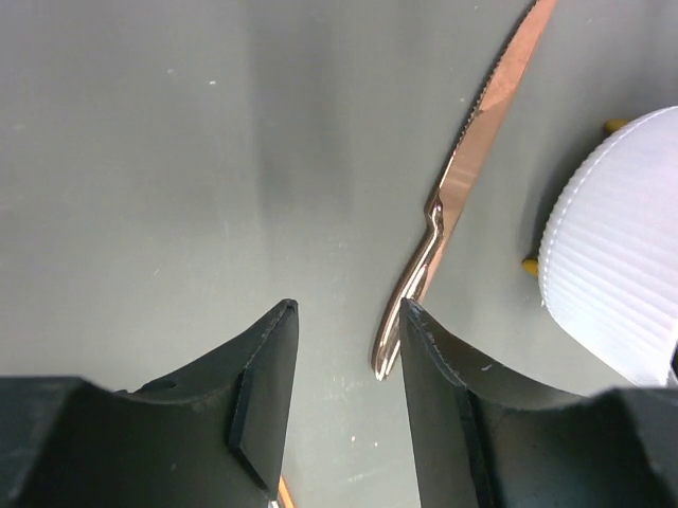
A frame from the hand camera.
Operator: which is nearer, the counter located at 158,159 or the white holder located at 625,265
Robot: The closer one is the counter.
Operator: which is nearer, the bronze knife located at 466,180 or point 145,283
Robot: The closer one is point 145,283.
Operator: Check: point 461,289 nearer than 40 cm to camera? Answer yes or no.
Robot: yes
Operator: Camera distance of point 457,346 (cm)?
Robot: Estimated at 9.9 cm.
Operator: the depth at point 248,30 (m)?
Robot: The depth is 0.150 m.
